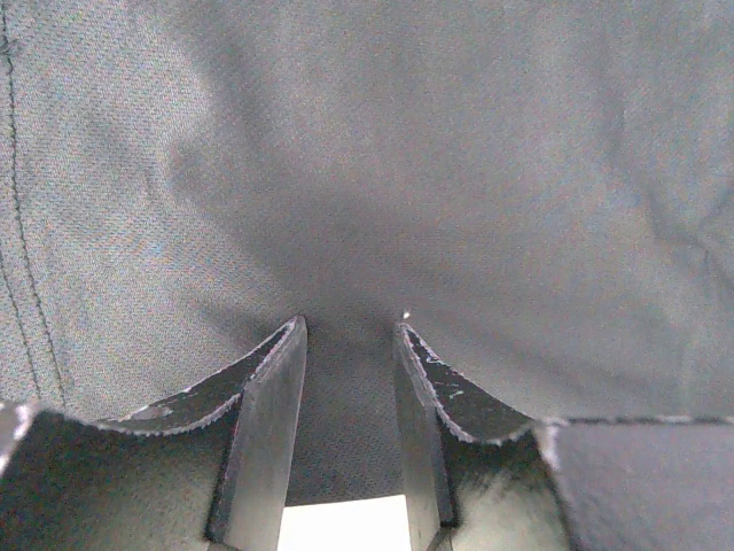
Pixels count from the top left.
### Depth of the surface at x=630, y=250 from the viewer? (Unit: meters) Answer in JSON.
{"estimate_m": 0.182}

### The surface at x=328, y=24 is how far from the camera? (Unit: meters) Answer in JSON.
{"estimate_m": 0.138}

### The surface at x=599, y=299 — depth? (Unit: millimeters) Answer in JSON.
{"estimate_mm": 183}

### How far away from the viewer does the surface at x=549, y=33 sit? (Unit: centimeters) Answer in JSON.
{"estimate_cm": 15.7}

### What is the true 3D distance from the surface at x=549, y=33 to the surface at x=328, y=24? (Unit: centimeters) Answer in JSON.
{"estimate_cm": 7.9}

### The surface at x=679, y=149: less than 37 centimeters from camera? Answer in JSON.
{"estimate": true}

